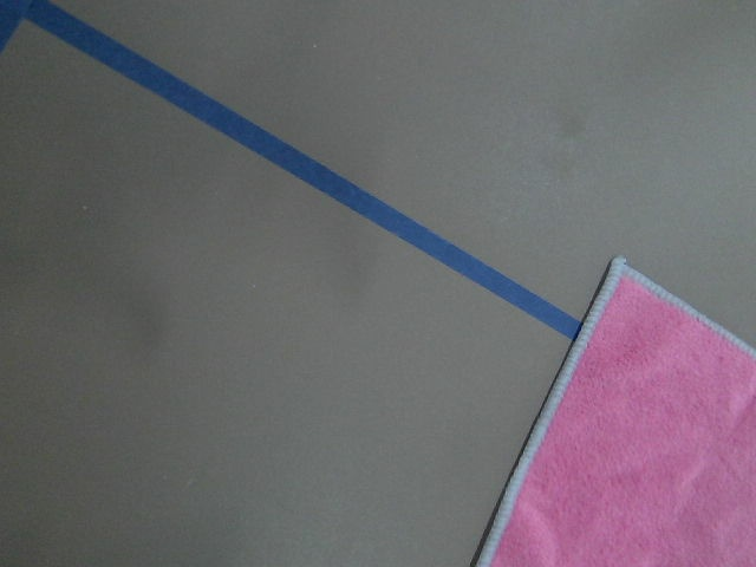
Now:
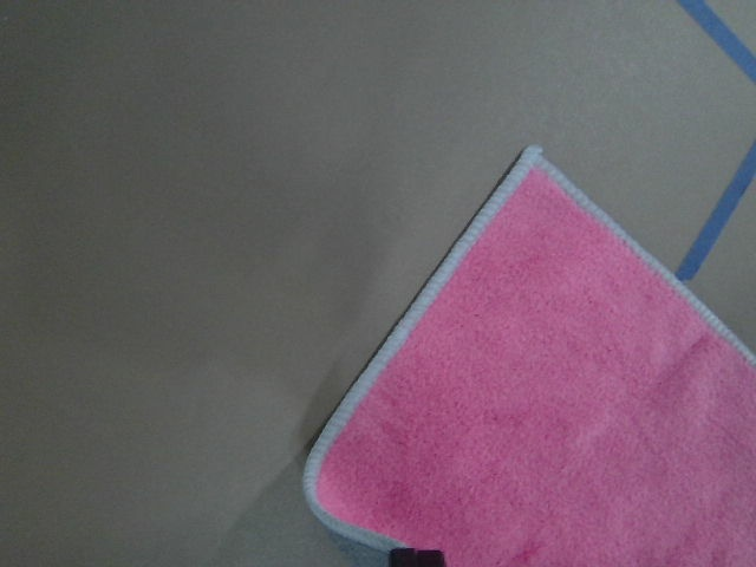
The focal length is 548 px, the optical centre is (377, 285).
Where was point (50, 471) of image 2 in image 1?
out of view
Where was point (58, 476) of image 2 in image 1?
out of view
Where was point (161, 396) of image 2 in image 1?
out of view
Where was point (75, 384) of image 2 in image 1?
out of view
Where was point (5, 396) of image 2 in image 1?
out of view
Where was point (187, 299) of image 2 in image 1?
out of view
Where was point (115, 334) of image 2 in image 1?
out of view
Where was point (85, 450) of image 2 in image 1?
out of view
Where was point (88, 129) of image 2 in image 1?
out of view
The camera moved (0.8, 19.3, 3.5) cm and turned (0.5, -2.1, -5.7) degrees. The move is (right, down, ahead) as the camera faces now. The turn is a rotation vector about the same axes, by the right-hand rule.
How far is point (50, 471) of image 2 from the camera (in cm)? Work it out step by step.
In image 1: out of view, so can't triangulate
Depth by eye ≈ 19.9 cm
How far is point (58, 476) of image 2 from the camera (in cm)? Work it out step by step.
In image 1: out of view, so can't triangulate
Depth by eye ≈ 20.0 cm
